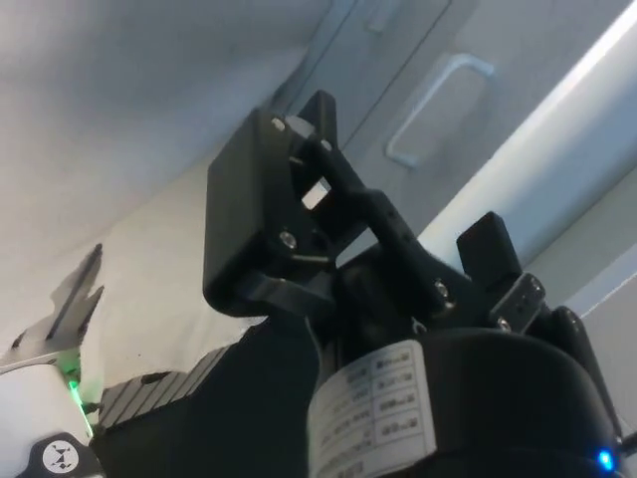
**Question:** Depth-wise, the spot at (x=185, y=427) or the spot at (x=24, y=351): which comes first?
**Answer:** spot at (x=24, y=351)

**Question:** Estimate depth: the spot at (x=581, y=202). I need it in inches.
**Answer:** 18.1

**Question:** I want to know how far the spot at (x=98, y=237) is from the camera. I need it in inches.
**Answer:** 23.3

